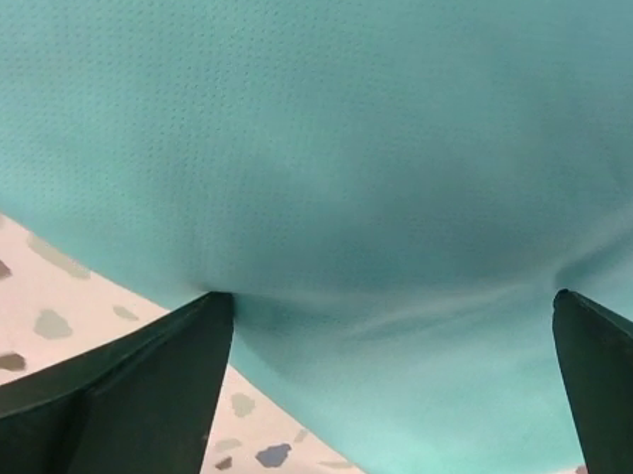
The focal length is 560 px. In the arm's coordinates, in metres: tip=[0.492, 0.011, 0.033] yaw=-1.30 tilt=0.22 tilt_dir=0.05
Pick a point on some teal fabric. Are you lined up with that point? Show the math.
Teal fabric: at (387, 112)
Where the gripper would land: (391, 300)
Error right in the picture ~ 0.000 m
Error up in the picture ~ 0.054 m
Picture right, in the arm's axes = (cos(yaw), sin(yaw)) = (cos(-1.30), sin(-1.30)) = (0.267, -0.964)
Picture up, in the arm's axes = (-sin(yaw), cos(yaw)) = (0.964, 0.267)
Move = error right * picture right + error up * picture up = 0.000 * (0.267, -0.964) + 0.054 * (0.964, 0.267) = (0.052, 0.014) m
Target = tip + move = (0.492, 0.011) + (0.052, 0.014) = (0.544, 0.025) m
Length of the move = sqrt(0.052**2 + 0.014**2) = 0.054 m
Lined up (within 0.02 m)? 0.054 >= 0.02, so no
